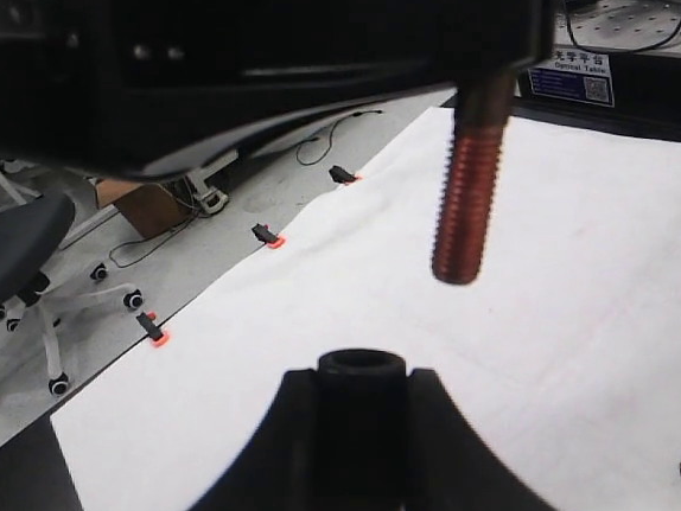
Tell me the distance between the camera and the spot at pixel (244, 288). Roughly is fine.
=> 65 centimetres
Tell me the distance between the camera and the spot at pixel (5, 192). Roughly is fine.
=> 259 centimetres
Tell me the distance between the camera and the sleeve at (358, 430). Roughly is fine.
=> 11 centimetres
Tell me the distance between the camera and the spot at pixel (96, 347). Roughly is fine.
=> 203 centimetres
